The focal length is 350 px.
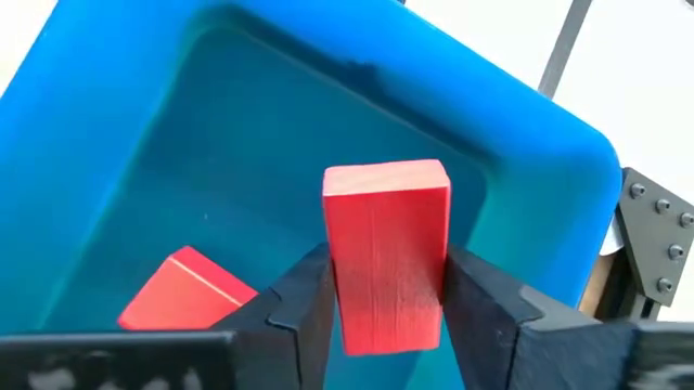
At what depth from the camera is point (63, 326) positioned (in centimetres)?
14.5

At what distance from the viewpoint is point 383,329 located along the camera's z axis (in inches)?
4.02

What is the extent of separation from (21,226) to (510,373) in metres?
0.143

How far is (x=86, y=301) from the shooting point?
0.148 metres

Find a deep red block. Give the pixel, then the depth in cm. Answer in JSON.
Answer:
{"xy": [387, 255], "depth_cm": 9.0}

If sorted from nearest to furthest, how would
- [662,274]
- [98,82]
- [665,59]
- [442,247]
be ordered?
[442,247], [98,82], [662,274], [665,59]

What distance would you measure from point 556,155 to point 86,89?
186 millimetres

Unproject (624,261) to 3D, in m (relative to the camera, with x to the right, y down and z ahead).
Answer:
(0.166, 0.040, 0.213)

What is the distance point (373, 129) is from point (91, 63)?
117mm

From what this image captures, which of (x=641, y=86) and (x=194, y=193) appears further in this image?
(x=641, y=86)

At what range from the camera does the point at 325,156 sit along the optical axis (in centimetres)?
17.4

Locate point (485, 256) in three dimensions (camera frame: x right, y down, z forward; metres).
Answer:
(0.071, 0.032, 0.190)

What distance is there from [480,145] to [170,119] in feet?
0.498

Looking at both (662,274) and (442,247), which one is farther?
(662,274)

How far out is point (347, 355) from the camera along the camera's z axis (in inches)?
6.93

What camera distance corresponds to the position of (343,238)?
3.45 inches

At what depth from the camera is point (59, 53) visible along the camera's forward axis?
0.094 meters

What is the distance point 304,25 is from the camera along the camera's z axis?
0.145 meters
